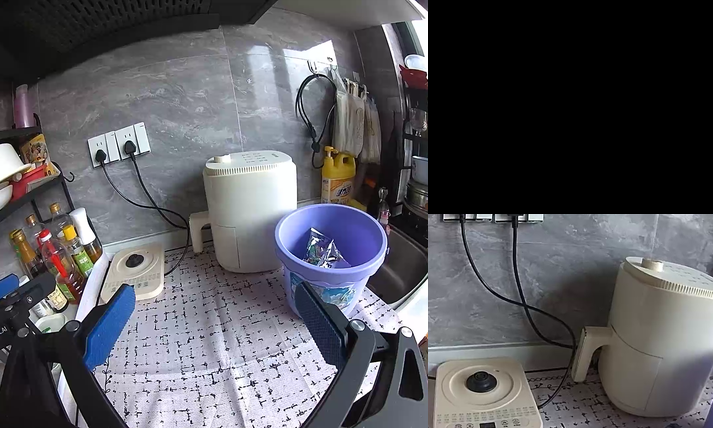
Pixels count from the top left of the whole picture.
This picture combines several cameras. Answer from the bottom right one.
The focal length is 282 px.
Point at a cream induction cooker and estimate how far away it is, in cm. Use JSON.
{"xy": [486, 404], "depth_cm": 45.5}
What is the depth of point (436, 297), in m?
0.50
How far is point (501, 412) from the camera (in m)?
0.44
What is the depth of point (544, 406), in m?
0.51
